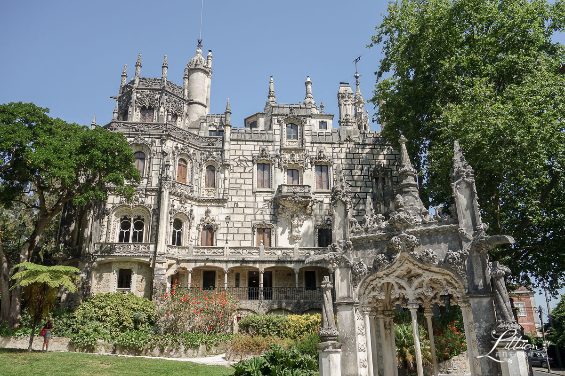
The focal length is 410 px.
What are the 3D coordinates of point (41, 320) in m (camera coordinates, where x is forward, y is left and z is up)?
(23.83, 13.86, -7.65)

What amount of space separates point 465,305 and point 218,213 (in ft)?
87.9

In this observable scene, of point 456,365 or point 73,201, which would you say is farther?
point 73,201

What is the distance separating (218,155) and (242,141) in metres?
2.59

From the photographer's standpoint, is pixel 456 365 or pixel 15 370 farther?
pixel 456 365

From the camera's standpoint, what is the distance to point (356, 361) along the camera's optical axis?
11.0 meters

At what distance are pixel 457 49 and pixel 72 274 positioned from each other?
88.7 feet

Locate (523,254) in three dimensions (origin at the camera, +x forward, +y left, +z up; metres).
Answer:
(23.33, -13.60, -3.78)

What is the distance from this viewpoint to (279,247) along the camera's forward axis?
3219cm

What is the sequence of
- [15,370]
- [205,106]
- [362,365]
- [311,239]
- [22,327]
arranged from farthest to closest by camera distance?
[205,106] → [311,239] → [22,327] → [15,370] → [362,365]

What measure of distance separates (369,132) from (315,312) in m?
18.1

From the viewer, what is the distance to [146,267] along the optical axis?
30.5 m

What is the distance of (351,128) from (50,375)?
33.0 metres

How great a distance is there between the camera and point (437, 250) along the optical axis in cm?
1077

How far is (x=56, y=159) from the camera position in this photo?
2498 centimetres

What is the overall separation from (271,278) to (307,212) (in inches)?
248

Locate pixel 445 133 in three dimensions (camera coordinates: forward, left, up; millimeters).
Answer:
(23312, -9159, 3062)

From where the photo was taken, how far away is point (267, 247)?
32156mm

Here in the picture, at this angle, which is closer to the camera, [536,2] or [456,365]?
[456,365]

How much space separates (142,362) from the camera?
18125mm

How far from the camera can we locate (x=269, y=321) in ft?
82.8

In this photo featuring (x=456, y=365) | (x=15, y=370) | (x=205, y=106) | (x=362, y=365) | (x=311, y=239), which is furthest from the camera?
(x=205, y=106)

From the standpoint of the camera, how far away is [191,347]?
70.1ft
